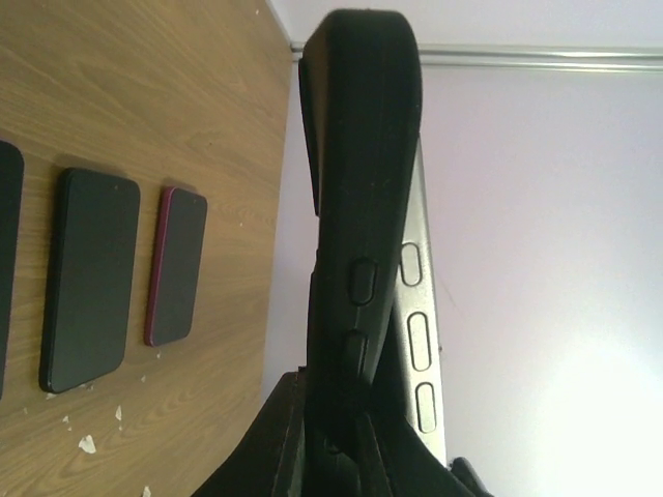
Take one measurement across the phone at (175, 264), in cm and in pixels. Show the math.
Real size ~ 14.4 cm
Endpoints: (166, 342), (185, 190)
Apparent size = sqrt((185 - 166)**2 + (342 - 190)**2) = 153 px
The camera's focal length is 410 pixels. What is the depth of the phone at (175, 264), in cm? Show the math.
Distance from the camera = focal length * real size / apparent size = 410 * 14.4 / 153 = 38.6 cm
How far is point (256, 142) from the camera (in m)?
0.572
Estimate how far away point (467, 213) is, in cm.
71.1
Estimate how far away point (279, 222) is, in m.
0.731
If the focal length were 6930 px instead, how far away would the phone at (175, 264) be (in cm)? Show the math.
Distance from the camera = focal length * real size / apparent size = 6930 * 14.4 / 153 = 652.2 cm
